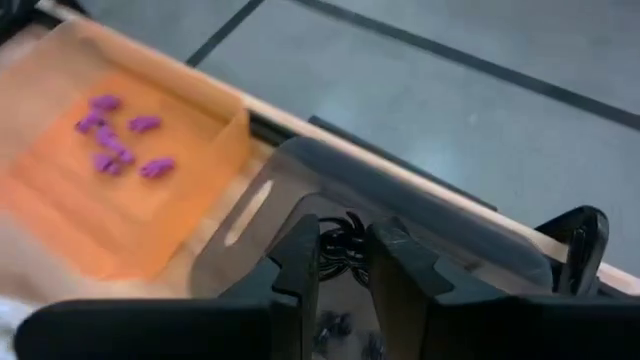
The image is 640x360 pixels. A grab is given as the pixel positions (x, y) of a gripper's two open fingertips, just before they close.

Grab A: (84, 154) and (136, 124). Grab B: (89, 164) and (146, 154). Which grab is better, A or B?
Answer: B

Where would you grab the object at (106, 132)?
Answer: [[97, 147], [122, 130]]

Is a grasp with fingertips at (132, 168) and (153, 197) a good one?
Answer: No

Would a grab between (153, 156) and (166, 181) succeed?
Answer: Yes

